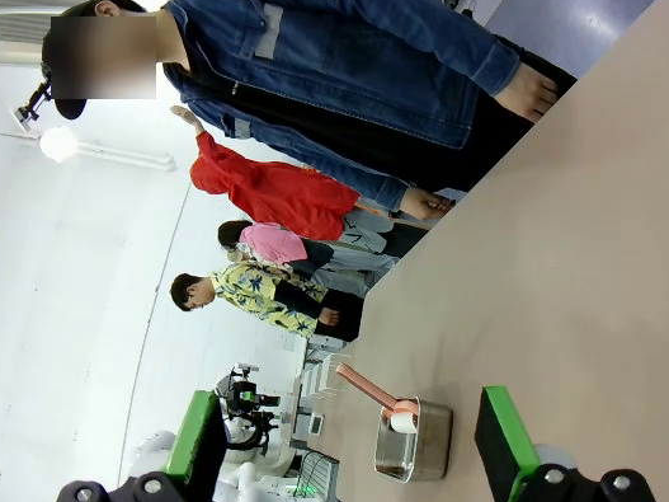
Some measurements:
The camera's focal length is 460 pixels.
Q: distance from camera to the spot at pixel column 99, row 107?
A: roughly 4017 millimetres
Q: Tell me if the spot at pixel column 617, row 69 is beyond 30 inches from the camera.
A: no
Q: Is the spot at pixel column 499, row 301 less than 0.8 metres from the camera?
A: yes
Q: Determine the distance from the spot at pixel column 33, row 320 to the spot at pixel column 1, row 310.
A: roughly 411 millimetres
